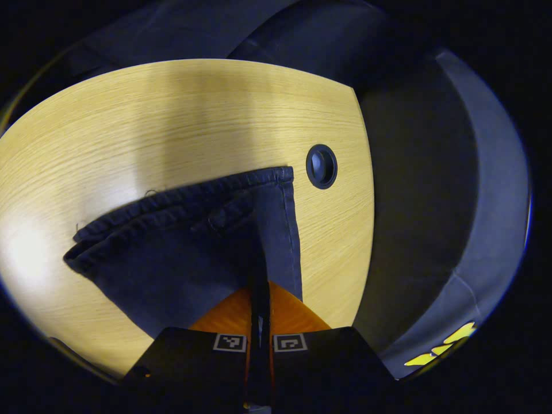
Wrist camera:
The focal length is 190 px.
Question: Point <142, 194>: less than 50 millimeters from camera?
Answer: no

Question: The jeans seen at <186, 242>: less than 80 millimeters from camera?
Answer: no

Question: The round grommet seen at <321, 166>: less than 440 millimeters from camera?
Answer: yes

